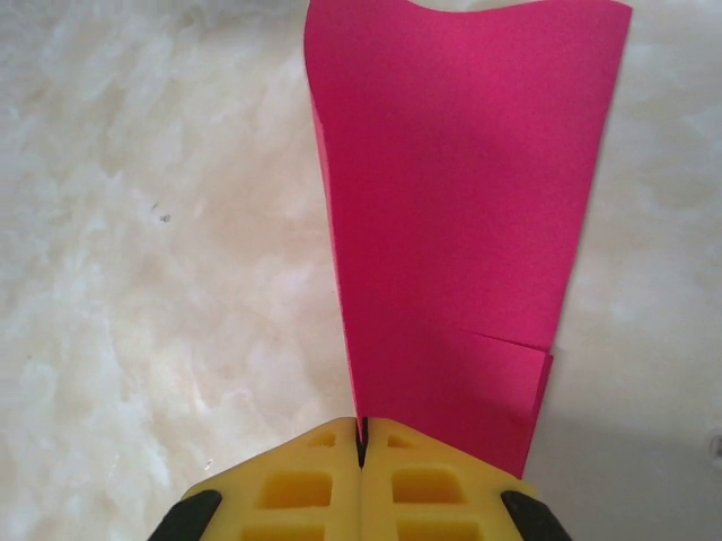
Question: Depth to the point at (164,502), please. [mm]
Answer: Around 130 millimeters.

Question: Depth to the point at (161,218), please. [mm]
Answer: Around 173 millimeters.

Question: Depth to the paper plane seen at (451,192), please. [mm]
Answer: Around 120 millimeters.

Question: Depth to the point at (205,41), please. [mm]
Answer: Around 201 millimeters.

